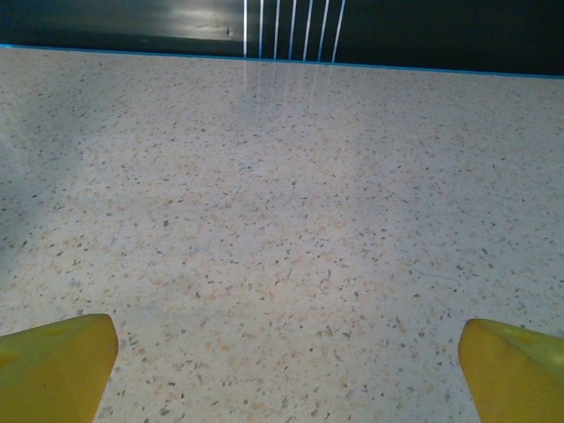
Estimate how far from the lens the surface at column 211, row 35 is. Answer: 403 millimetres
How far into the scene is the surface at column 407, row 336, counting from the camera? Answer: 184 millimetres
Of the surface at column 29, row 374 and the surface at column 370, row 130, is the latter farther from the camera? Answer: yes
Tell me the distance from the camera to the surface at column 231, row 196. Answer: 243 millimetres
